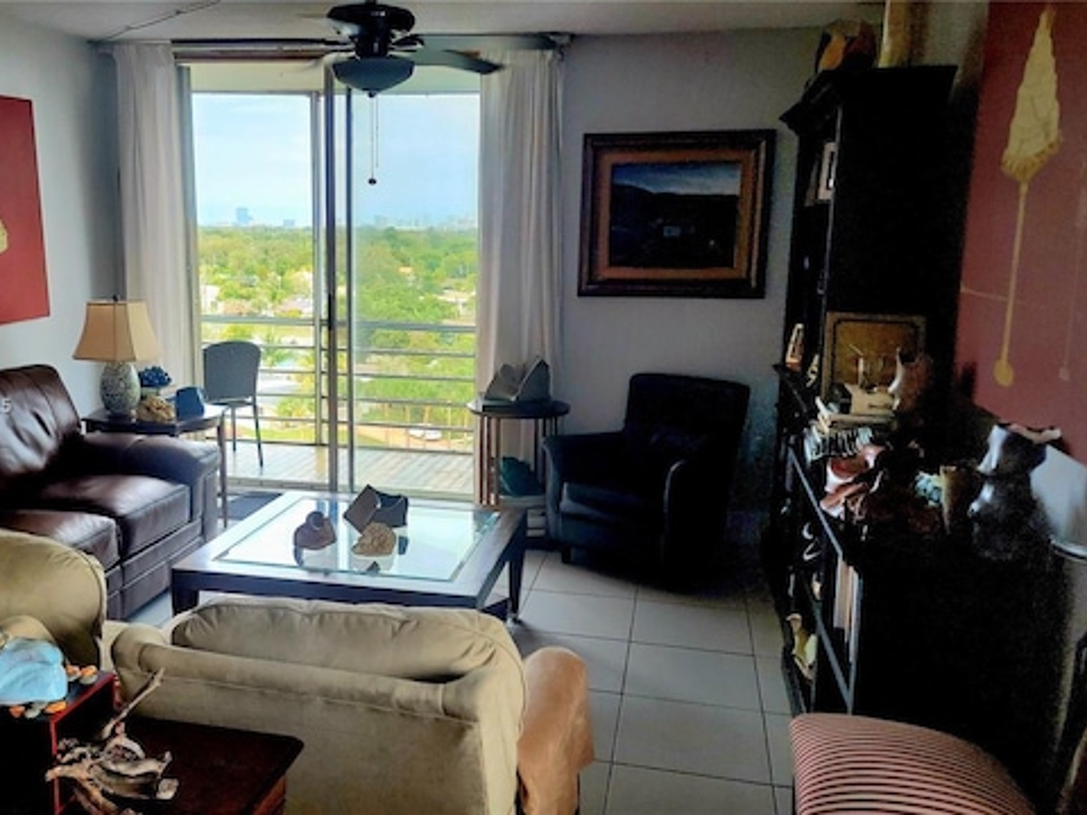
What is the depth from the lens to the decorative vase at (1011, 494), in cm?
208.6
